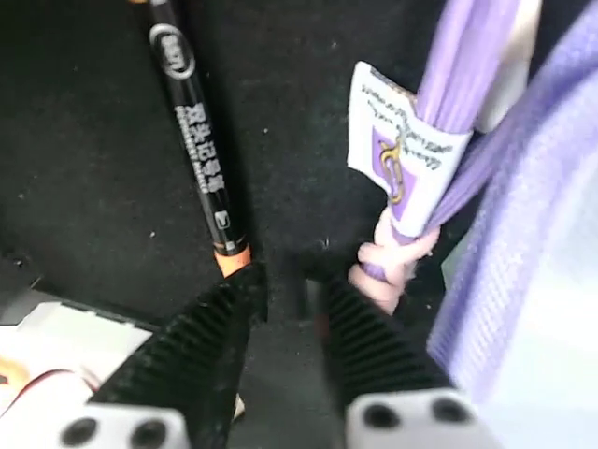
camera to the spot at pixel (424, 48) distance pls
Approx. 93mm.

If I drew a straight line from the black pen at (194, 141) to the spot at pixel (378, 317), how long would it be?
Approx. 65mm.

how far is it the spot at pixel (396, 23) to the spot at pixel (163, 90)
Approx. 56mm.

